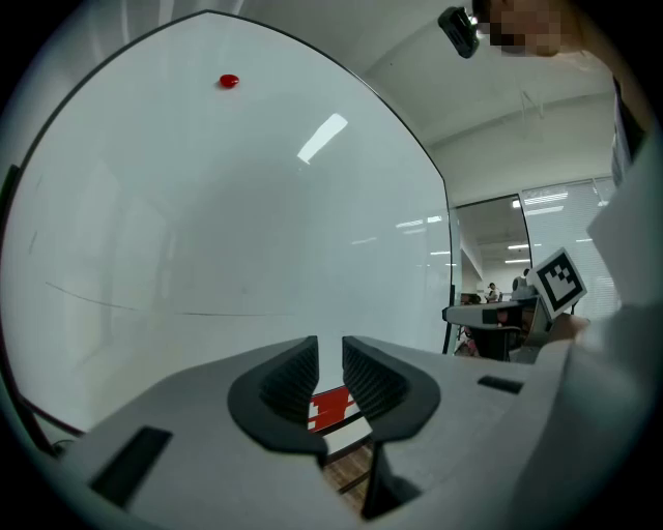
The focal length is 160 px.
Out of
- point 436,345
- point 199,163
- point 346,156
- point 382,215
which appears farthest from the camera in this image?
point 436,345

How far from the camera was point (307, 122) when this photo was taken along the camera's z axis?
0.679ft

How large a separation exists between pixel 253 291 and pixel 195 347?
87mm

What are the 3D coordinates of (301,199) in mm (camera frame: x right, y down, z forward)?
(-39, -84, 199)

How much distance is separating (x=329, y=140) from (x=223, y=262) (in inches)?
10.05

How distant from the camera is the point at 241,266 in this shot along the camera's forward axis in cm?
15.4

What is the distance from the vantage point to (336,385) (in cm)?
21.8

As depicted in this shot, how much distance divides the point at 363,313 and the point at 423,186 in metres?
0.488

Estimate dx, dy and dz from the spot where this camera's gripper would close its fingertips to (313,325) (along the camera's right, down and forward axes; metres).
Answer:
(-0.032, 0.032, 0.091)

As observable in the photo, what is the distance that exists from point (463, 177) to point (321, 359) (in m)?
2.936

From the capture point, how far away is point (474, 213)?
193.0 centimetres

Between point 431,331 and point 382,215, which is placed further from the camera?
point 431,331

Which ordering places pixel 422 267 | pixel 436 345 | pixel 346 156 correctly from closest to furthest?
pixel 346 156
pixel 422 267
pixel 436 345

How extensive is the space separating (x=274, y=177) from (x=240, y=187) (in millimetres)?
44

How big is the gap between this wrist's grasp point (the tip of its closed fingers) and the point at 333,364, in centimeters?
15.0

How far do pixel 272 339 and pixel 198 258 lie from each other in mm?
121

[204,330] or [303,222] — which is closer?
[204,330]

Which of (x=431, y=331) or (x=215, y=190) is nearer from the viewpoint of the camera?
(x=215, y=190)

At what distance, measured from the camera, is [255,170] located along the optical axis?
163mm

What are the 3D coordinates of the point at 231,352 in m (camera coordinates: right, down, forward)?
(-0.108, 0.099, 0.139)

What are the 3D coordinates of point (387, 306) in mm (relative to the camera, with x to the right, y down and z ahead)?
(115, 92, 302)

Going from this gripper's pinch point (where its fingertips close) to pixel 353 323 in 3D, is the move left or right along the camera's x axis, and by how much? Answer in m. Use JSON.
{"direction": "right", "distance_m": 0.029}

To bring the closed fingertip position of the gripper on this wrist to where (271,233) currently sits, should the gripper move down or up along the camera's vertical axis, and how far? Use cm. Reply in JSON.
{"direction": "up", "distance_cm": 8.7}

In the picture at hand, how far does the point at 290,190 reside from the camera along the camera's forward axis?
0.622 feet

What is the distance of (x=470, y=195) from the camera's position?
1.740 metres

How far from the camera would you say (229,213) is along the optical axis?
14.7 cm

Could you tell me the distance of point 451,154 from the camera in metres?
1.879
